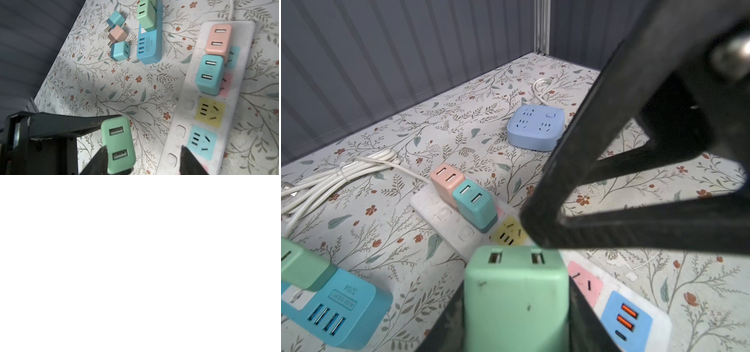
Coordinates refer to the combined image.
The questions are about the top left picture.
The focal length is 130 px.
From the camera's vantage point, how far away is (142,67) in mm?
315

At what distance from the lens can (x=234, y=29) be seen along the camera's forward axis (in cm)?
19.6

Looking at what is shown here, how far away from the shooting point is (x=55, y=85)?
51.4cm

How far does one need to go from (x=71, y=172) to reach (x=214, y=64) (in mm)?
206

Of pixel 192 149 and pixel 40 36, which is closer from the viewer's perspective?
pixel 192 149

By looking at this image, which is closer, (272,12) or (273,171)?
(273,171)

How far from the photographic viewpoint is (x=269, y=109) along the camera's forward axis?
0.18 m

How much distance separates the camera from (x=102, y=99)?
36.0cm

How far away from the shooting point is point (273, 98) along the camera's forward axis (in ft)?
0.58

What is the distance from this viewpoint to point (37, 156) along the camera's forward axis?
0.402 ft

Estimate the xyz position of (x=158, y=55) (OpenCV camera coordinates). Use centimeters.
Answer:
(4.2, -6.6, 28.0)

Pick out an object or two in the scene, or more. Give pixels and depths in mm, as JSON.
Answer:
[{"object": "white power strip", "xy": [185, 121], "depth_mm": 206}, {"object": "free teal socket", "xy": [201, 140], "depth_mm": 188}]

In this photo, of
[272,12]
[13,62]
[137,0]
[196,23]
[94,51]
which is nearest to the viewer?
[272,12]

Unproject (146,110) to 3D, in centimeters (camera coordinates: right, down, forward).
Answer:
(1.5, 4.5, 28.0)

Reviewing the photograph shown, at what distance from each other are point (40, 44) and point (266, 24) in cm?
71.6

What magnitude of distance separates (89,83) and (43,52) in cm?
33.1

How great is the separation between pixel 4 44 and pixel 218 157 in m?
0.70

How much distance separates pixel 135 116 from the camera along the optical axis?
0.957 ft
